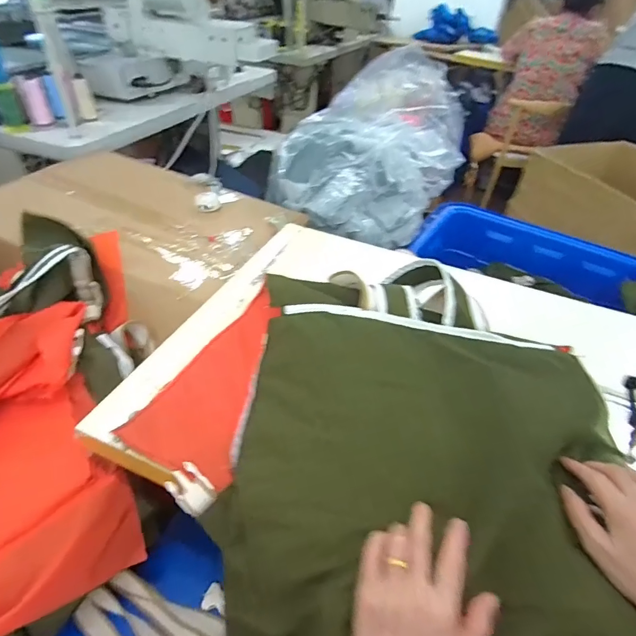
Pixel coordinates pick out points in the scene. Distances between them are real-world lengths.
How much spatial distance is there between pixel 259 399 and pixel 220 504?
0.366 feet

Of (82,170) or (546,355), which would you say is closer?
(546,355)

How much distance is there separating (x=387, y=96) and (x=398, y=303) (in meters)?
0.790

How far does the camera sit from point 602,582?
1.143 feet

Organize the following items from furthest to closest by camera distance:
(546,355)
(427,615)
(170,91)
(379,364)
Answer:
(170,91), (546,355), (379,364), (427,615)

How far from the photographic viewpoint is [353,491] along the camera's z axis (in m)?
0.400

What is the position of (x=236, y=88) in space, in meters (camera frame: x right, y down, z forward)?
(-0.309, -0.867, 1.565)

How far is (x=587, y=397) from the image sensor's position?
0.509m

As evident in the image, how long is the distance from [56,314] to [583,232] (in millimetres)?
1627

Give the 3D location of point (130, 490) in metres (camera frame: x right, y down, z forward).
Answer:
(-0.230, 0.211, 0.507)

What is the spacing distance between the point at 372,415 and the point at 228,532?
0.180 meters

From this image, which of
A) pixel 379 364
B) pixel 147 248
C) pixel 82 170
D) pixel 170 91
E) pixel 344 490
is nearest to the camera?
pixel 344 490

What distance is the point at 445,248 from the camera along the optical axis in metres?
1.284

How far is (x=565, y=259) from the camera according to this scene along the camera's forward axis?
1.151 m

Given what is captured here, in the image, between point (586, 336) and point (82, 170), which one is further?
point (82, 170)

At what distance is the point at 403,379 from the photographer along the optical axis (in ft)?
1.524

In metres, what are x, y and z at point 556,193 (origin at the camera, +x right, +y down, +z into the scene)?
(0.865, -0.451, 1.498)

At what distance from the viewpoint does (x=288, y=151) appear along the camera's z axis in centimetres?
99.0

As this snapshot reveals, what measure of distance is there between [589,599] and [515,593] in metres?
0.057

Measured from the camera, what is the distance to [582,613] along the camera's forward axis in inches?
12.88

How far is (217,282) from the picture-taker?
691 millimetres

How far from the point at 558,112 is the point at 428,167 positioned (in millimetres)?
1393

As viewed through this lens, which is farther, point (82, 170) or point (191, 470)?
point (82, 170)
